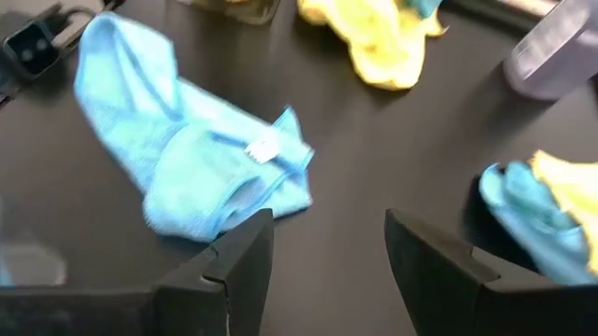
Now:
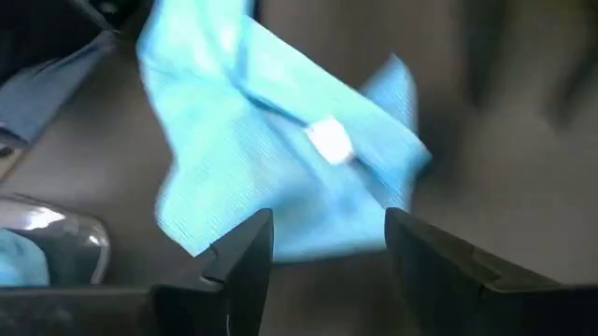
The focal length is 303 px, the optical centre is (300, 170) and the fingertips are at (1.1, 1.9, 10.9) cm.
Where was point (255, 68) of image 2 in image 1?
[192, 110]
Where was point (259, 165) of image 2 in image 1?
[221, 168]
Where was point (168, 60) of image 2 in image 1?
[111, 103]
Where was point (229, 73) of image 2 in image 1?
[174, 113]
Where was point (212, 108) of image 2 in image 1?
[168, 136]
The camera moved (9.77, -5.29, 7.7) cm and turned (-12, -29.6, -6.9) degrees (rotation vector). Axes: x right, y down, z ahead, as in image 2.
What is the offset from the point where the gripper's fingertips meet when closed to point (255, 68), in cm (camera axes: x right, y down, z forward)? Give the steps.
Match in image 1: (192, 110)
Lens distortion: small
With the camera's turn undone = (192, 110) rotated by (12, 29.6, 6.9) degrees = (364, 39)
Shift in x = 364 - 255 = 109 px
Pixels from centre = 364 - 300 = 64 px
Depth = (focal length × move right - pixels from centre × move ahead) / shift = (303 × 9.77 - 64 × 7.7) / 109 = (2960.31 - 492.8) / 109 = 2467.51 / 109 = 22.6 cm
Right of the camera = (x - centre x) × depth / focal length = (255 - 300) × 22.6 / 303 = -3.4 cm
Down from the camera = (y - centre y) × depth / focal length = (68 - 170) × 22.6 / 303 = -7.6 cm
From the fingertips = (right, down, depth) - fingertips = (-3.4, -7.6, 22.6) - (1.1, 1.9, 10.9) = (-4.5, -9.5, 11.7) cm
Would closing now pinch that exact spot? no
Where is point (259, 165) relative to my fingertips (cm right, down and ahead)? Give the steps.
Match in image 1: (221, 168)
Lens distortion: small
With the camera's turn undone = (221, 168) rotated by (12, 29.6, 6.9) degrees = (386, 102)
Shift in x = 386 - 259 = 127 px
Pixels from centre = 386 - 300 = 86 px
Depth = (focal length × move right - pixels from centre × move ahead) / shift = (303 × 9.77 - 86 × 7.7) / 127 = (2960.31 - 662.2) / 127 = 2298.11 / 127 = 18.1 cm
Right of the camera = (x - centre x) × depth / focal length = (259 - 300) × 18.1 / 303 = -2.4 cm
Down from the camera = (y - centre y) × depth / focal length = (165 - 170) × 18.1 / 303 = -0.3 cm
From the fingertips = (right, down, depth) - fingertips = (-2.4, -0.3, 18.1) - (1.1, 1.9, 10.9) = (-3.5, -2.2, 7.2) cm
Would closing now pinch that exact spot? no
